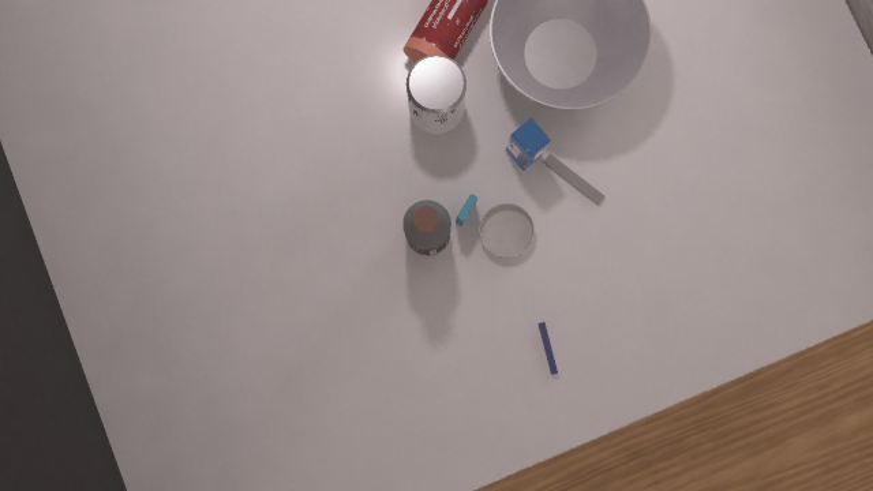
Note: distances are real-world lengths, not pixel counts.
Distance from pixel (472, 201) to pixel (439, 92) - 142mm
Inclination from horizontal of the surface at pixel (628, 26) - 59°
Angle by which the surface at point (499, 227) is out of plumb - 90°
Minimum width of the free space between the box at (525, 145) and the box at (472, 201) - 77mm
